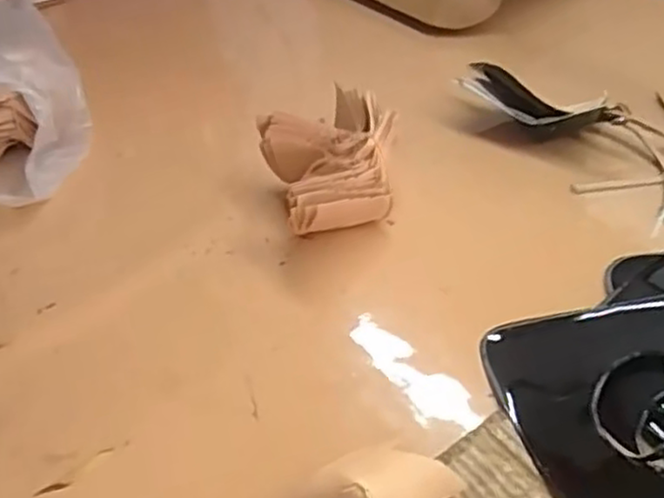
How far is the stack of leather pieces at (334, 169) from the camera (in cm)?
68.9
